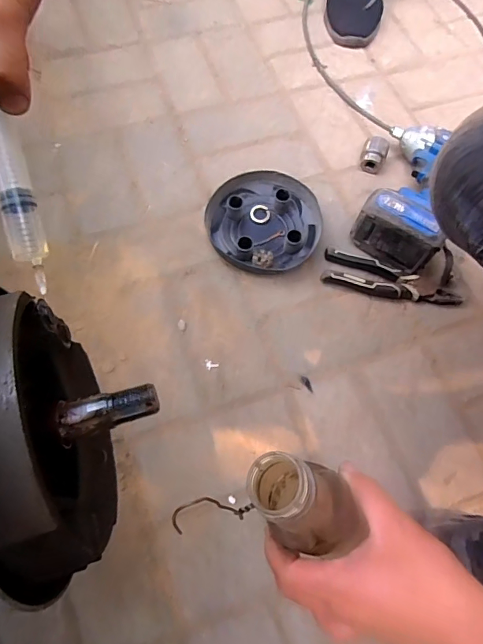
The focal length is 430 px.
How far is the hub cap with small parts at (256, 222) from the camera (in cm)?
63.6
